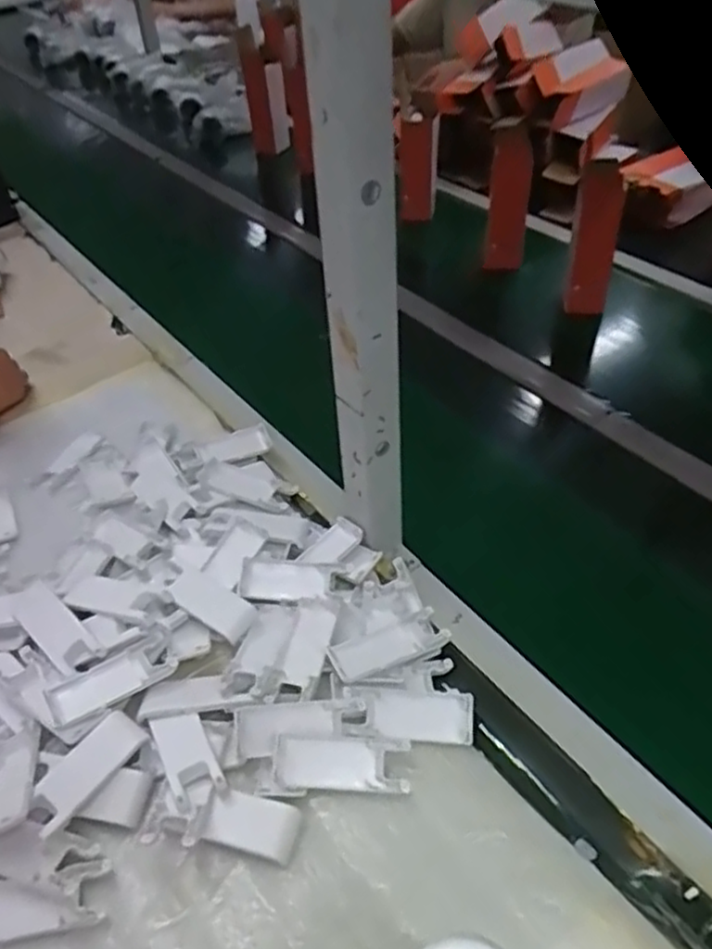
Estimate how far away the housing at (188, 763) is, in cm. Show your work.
Edge pixels: (155, 719), (192, 811)
True span ≈ 7.6 cm
Span in the image = √((192 - 155)² + (811 - 719)²) = 99 px
Focal length ≈ 710 px
Distance from the camera = focal length · true span / span in the image = 710 · 7.6 / 99 = 54.5 cm
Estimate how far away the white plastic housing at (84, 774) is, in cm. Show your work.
Edge pixels: (143, 729), (41, 836)
True span ≈ 11.3 cm
Span in the image = √((143 - 41)² + (836 - 729)²) = 148 px
Distance from the camera = focal length · true span / span in the image = 710 · 11.3 / 148 = 54.2 cm
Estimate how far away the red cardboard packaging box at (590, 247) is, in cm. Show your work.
Edge pixels: (607, 162), (585, 316)
True span ≈ 22.1 cm
Span in the image = √((607 - 585)² + (316 - 162)²) = 156 px
Distance from the camera = focal length · true span / span in the image = 710 · 22.1 / 156 = 100.6 cm
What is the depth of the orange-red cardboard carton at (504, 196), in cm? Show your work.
Edge pixels: (517, 122), (503, 271)
True span ≈ 23.6 cm
Span in the image = √((517 - 503)² + (271 - 122)²) = 150 px
Distance from the camera = focal length · true span / span in the image = 710 · 23.6 / 150 = 111.7 cm
